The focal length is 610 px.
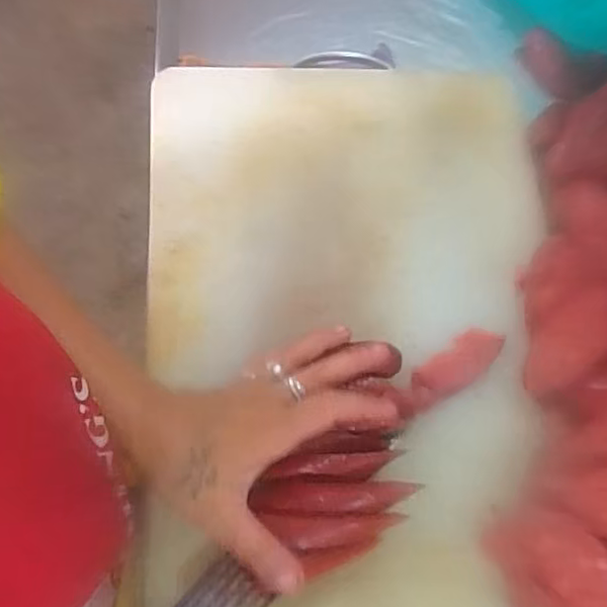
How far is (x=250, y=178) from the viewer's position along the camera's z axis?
0.449m

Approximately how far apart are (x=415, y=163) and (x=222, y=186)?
0.148 metres

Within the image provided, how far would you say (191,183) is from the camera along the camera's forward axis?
0.442 m

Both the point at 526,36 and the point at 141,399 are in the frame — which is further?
the point at 526,36

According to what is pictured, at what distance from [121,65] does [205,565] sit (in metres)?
1.420

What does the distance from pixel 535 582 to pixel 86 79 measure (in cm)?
149.4

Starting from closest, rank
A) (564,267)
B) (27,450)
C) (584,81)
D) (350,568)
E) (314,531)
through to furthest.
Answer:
(27,450), (314,531), (350,568), (564,267), (584,81)

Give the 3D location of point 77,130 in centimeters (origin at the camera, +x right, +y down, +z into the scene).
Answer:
(-54.9, -42.2, 144.5)

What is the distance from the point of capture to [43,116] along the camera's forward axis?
4.750 ft

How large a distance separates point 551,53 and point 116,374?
449 mm

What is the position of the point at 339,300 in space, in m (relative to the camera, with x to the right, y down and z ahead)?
(0.025, -0.003, 0.435)

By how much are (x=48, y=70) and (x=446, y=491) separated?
1.499 meters

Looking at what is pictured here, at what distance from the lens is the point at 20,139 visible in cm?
141.3

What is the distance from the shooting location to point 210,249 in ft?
1.427

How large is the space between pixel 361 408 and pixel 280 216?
0.533 ft

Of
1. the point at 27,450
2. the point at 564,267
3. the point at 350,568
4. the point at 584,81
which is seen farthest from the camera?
the point at 584,81

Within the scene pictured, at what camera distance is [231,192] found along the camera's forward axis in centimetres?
44.4

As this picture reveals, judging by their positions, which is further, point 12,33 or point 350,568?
point 12,33

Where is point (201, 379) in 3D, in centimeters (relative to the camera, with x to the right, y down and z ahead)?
(-6.8, 4.9, 40.3)

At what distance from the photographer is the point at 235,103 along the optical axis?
46.8cm

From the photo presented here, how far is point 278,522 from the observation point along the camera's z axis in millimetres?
341

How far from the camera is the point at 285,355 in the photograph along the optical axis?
377mm

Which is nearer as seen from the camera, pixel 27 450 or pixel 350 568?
pixel 27 450
